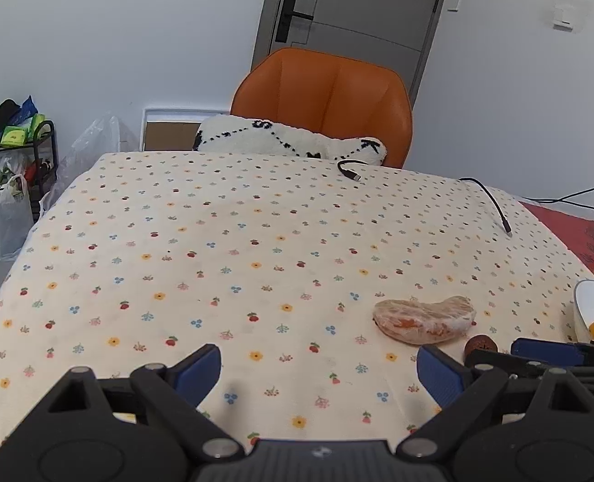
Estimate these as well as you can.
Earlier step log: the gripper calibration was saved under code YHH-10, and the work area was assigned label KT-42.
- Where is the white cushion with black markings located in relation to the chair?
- The cushion is in front of the backrest of the chair.
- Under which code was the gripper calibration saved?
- YHH-10
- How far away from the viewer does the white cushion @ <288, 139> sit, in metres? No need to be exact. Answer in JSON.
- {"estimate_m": 0.81}
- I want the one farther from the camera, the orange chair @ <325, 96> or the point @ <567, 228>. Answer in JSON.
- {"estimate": "orange chair"}
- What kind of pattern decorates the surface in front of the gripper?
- Small flowers and fruit
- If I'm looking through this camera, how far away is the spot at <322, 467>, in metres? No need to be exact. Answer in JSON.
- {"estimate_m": 0.05}
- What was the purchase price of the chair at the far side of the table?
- The photo cannot show its price.
